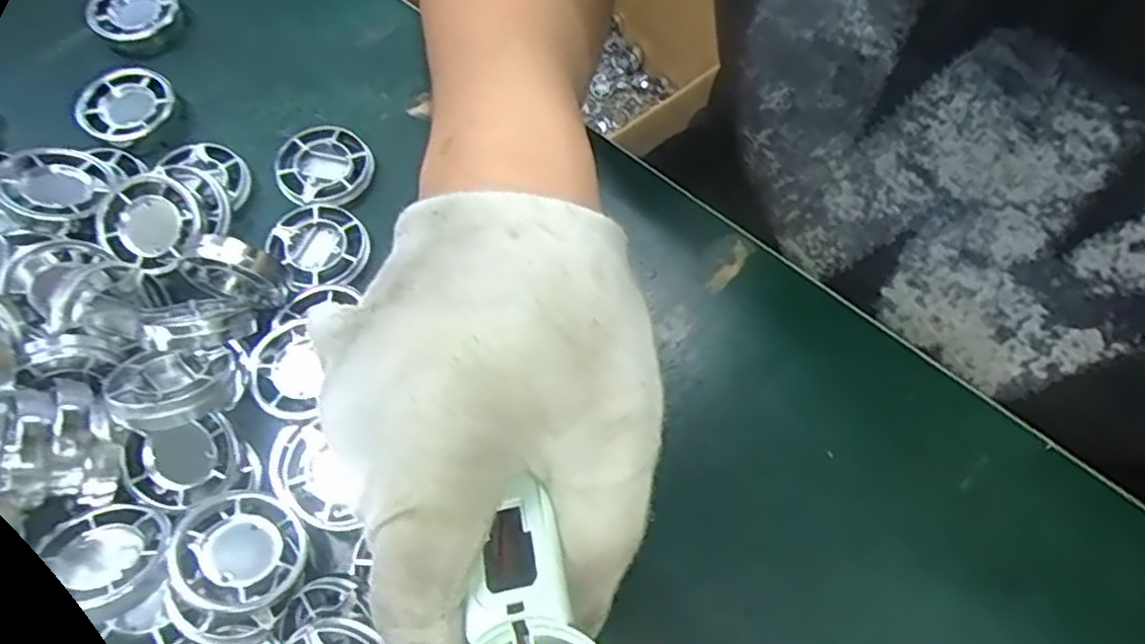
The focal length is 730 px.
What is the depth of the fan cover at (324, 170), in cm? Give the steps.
Opposite edges: (273, 165), (375, 165)
Actual size ≈ 4.3 cm
Apparent size = 375 − 273 = 102 px
Distance = focal length × actual size ÷ apparent size = 730 × 4.3 ÷ 102 = 30.8 cm
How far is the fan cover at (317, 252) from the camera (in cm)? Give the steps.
Opposite edges: (264, 247), (370, 247)
Actual size ≈ 4.2 cm
Apparent size = 370 − 264 = 106 px
Distance = focal length × actual size ÷ apparent size = 730 × 4.2 ÷ 106 = 28.9 cm
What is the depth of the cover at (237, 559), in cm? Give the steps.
Opposite edges: (167, 553), (307, 553)
Actual size ≈ 4.4 cm
Apparent size = 307 − 167 = 140 px
Distance = focal length × actual size ÷ apparent size = 730 × 4.4 ÷ 140 = 22.9 cm
